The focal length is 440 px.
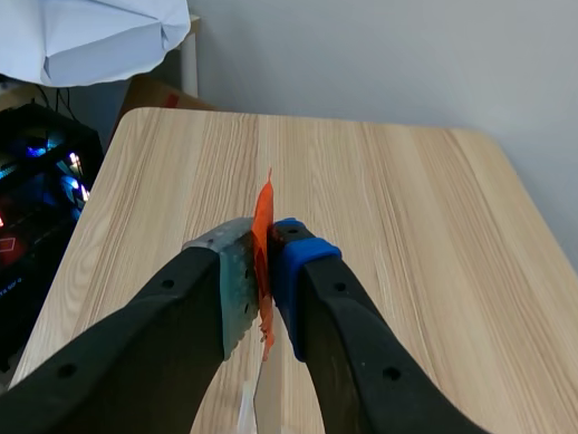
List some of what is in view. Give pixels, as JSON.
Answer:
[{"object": "orange tag", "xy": [263, 212]}]

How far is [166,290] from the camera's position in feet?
0.284

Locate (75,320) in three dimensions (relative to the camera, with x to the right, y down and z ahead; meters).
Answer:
(-0.205, 0.100, 0.423)

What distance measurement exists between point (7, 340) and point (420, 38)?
1.163m

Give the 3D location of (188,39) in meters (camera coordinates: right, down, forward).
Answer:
(-0.213, -0.375, 0.938)

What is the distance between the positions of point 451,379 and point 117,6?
0.781 m

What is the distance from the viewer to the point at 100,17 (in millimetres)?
747

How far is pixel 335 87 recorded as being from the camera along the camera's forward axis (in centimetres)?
84.0

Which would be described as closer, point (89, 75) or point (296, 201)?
point (296, 201)

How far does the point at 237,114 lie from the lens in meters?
0.695

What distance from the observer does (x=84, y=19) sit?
73.5cm

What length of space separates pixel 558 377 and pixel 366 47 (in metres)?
0.585

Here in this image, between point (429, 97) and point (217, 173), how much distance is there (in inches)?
15.65

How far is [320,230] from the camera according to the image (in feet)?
1.754

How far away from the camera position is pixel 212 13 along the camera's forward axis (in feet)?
3.006

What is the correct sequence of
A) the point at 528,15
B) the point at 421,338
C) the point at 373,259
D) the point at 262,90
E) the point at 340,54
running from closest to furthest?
the point at 421,338 < the point at 373,259 < the point at 528,15 < the point at 340,54 < the point at 262,90

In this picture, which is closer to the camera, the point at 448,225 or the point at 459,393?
the point at 459,393

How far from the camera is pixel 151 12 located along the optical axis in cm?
76.8
